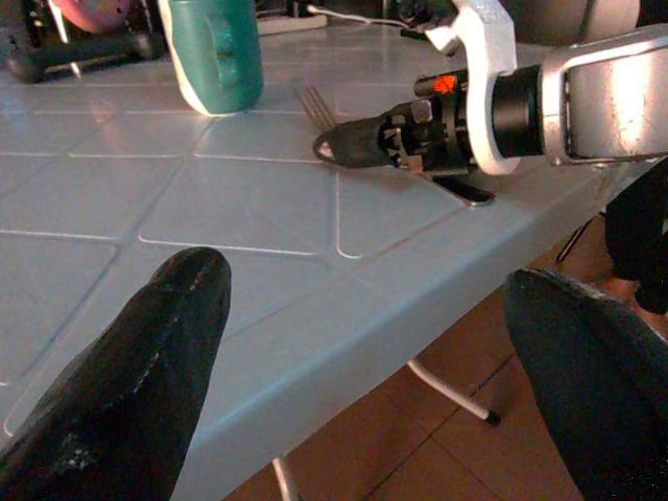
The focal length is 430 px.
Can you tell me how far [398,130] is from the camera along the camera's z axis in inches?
9.67

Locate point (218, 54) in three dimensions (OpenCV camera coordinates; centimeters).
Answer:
(-9.8, -15.9, 34.6)

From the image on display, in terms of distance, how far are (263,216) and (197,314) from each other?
6.30 inches

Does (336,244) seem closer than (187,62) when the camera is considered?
Yes

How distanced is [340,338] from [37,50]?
600 mm

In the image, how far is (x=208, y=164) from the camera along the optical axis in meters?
0.298

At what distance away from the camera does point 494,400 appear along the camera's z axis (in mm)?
927

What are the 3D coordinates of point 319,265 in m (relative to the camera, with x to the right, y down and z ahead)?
(-0.009, 0.008, 0.201)

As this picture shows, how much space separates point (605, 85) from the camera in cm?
17.5

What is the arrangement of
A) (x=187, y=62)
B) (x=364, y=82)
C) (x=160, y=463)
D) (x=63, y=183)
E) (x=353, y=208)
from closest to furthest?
(x=160, y=463), (x=353, y=208), (x=63, y=183), (x=187, y=62), (x=364, y=82)

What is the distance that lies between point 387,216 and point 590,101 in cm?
10.6

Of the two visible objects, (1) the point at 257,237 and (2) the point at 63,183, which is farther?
(2) the point at 63,183

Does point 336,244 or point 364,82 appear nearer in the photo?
point 336,244

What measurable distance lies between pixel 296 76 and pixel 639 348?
19.02 inches

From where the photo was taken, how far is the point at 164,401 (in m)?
0.066

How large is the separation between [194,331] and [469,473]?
2.986 ft

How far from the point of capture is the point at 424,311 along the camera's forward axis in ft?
0.621

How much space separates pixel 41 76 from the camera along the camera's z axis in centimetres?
53.1

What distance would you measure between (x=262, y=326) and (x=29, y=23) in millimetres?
783

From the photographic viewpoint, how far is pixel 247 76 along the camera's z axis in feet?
1.211

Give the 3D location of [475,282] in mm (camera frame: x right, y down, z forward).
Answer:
(67, 16, 210)

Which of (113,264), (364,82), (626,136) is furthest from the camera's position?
(364,82)

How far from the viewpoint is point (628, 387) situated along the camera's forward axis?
2.49 inches
